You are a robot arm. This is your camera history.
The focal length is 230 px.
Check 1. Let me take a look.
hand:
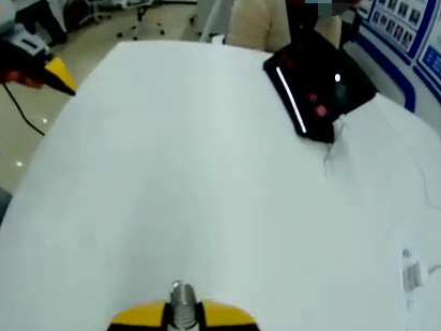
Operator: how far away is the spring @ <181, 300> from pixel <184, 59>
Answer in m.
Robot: 0.457m
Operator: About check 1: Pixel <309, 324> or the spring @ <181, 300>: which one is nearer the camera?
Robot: the spring @ <181, 300>
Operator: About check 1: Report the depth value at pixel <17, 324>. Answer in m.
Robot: 0.118m
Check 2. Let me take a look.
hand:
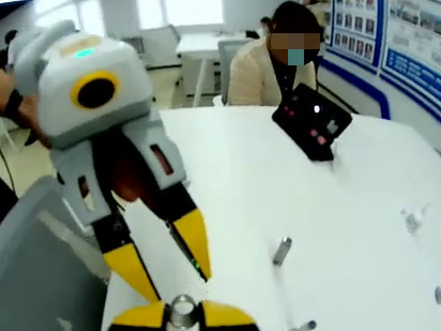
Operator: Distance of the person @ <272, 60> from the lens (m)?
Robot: 0.756m
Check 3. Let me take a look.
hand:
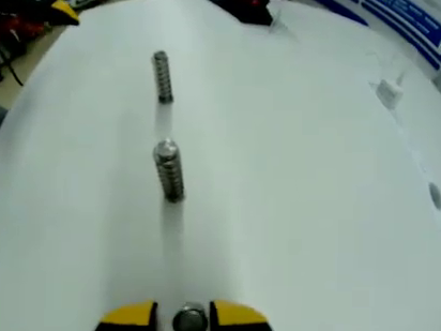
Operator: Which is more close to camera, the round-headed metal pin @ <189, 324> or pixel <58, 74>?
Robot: the round-headed metal pin @ <189, 324>
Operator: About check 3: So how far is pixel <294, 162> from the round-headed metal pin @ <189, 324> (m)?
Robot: 0.161m
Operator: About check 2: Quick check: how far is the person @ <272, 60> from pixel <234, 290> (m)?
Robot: 0.761m
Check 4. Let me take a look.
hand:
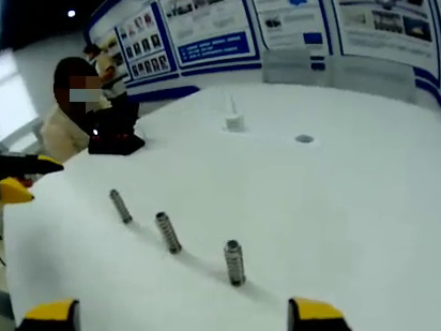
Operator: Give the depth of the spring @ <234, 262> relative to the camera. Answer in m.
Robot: 0.184m
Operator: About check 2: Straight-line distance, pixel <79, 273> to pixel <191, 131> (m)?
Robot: 0.438m
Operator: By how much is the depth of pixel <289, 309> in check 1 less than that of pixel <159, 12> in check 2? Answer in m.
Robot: 3.143m
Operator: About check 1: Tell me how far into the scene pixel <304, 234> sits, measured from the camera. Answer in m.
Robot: 0.243m
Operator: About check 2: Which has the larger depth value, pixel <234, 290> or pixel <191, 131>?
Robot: pixel <191, 131>
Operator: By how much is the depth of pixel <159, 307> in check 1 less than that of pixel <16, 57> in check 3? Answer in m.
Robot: 1.792m
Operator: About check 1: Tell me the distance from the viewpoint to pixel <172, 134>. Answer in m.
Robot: 0.303m
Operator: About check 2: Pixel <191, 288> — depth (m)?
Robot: 0.265m
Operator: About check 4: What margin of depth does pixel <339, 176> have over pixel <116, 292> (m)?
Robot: 0.122m
